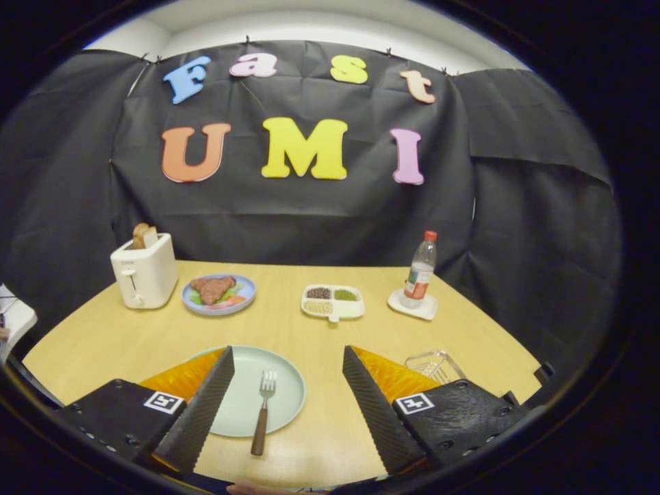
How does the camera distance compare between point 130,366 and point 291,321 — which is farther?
point 291,321

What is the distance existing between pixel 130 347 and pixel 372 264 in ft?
3.228

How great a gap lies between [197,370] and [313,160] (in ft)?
3.006

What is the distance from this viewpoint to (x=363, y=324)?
0.483 m

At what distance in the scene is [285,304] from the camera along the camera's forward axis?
1.774ft

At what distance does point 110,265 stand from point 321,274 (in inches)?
37.76

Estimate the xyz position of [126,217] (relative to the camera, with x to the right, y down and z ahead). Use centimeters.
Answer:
(-90.5, -17.1, 67.5)

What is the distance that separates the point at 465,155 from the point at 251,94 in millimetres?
1073

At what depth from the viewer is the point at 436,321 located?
0.488 meters

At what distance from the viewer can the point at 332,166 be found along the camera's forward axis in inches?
34.55

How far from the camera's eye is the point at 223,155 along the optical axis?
0.756m

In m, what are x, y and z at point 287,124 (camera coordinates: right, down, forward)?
(-0.154, -0.598, 0.782)

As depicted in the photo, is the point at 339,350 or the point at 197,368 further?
the point at 339,350

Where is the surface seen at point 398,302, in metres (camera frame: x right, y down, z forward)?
(0.192, 0.168, 0.573)

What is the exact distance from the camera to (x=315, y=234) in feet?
3.086

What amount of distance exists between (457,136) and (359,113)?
0.534m

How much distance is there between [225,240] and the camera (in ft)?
2.815

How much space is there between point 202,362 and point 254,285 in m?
0.486

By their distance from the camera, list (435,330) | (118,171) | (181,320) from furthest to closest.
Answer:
(118,171)
(435,330)
(181,320)

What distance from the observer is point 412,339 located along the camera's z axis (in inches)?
16.70

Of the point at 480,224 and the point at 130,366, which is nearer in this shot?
the point at 130,366

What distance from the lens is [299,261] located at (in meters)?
0.958

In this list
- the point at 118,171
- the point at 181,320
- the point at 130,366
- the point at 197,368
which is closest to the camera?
the point at 197,368
